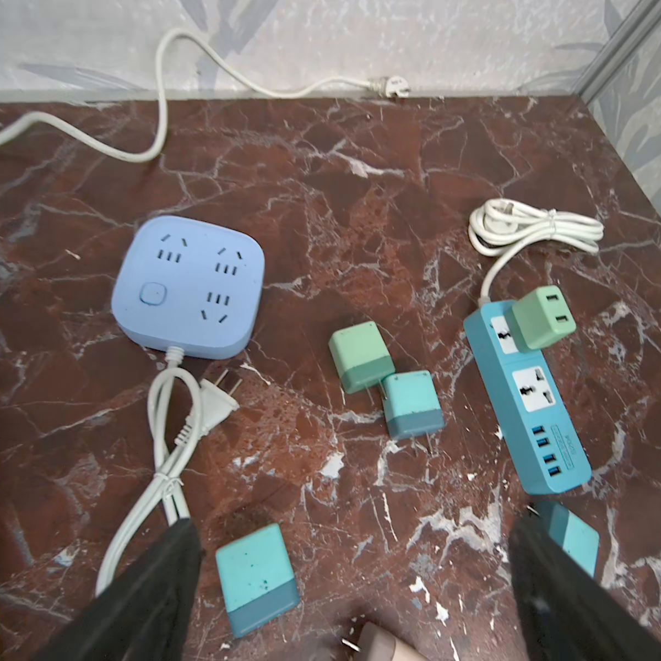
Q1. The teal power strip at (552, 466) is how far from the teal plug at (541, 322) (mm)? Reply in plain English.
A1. In the real scene, the teal plug at (541, 322) and the teal power strip at (552, 466) are separated by 111 millimeters, point to point.

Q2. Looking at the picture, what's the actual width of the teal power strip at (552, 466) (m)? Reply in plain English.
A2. A gripper closing on the teal power strip at (552, 466) needs an opening of about 0.057 meters.

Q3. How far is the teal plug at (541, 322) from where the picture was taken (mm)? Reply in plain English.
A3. Relative to the camera, the teal plug at (541, 322) sits at a depth of 309 millimeters.

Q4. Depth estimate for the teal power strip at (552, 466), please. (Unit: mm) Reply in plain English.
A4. The distance from the camera to the teal power strip at (552, 466) is 304 millimeters.

